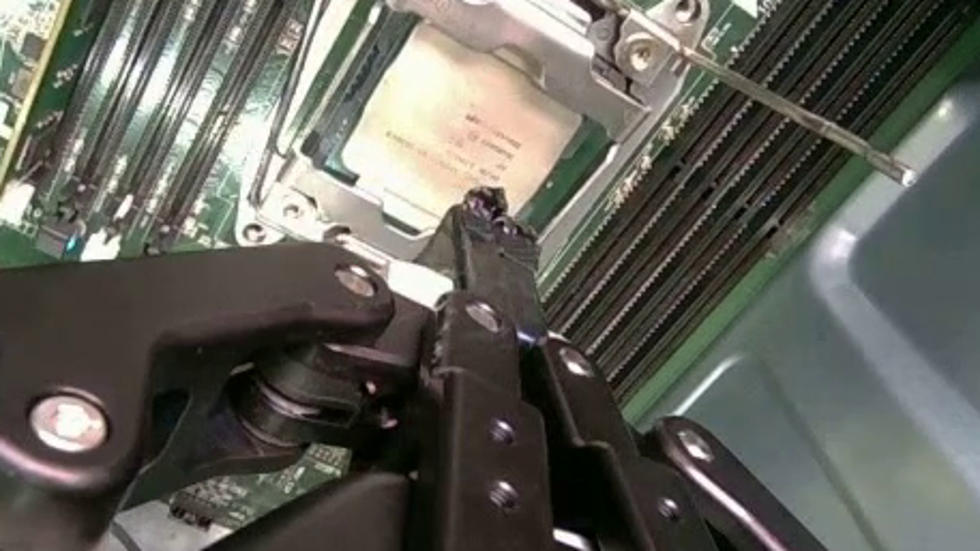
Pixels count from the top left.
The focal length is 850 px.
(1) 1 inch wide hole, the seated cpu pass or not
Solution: No
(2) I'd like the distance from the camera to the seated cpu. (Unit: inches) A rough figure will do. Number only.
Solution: 7
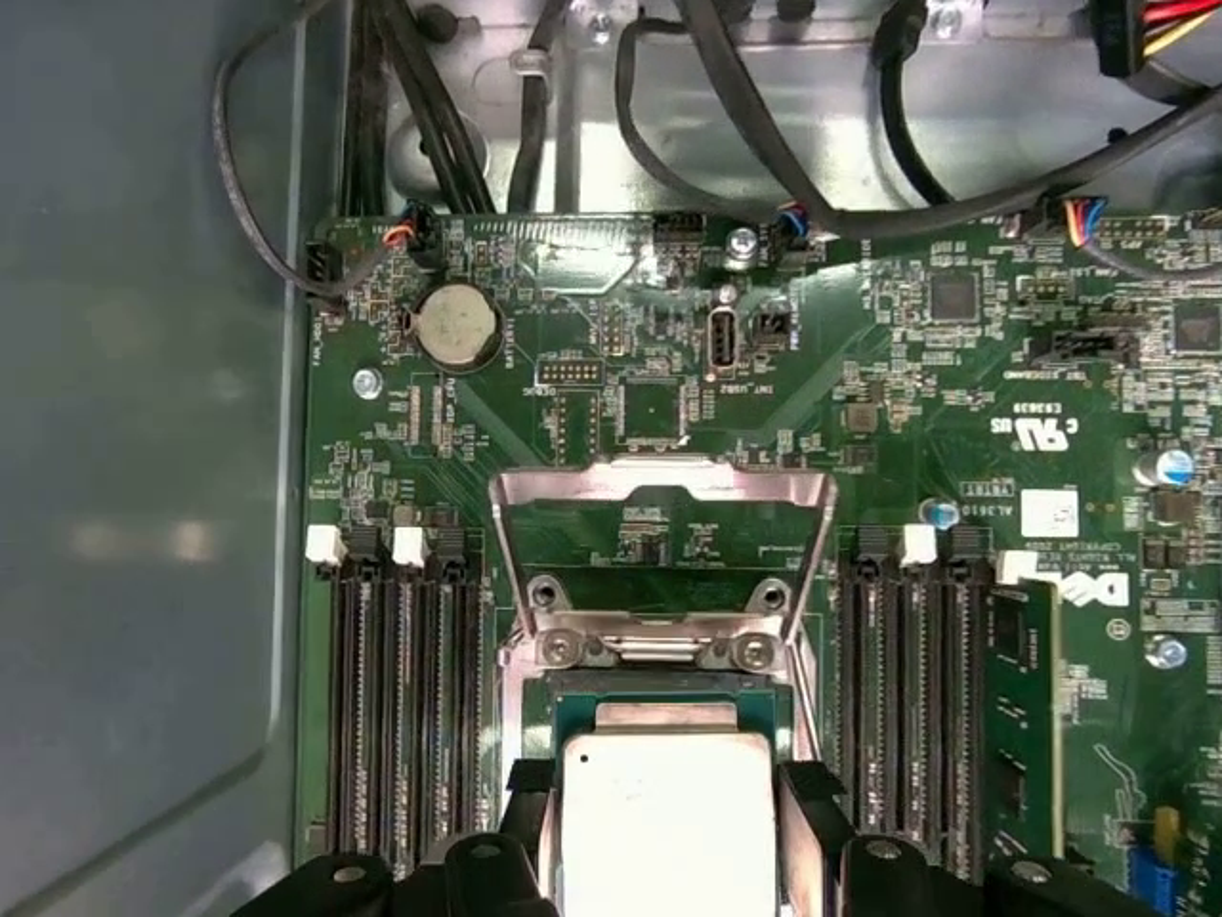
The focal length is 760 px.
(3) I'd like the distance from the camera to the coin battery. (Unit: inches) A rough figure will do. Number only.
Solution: 7
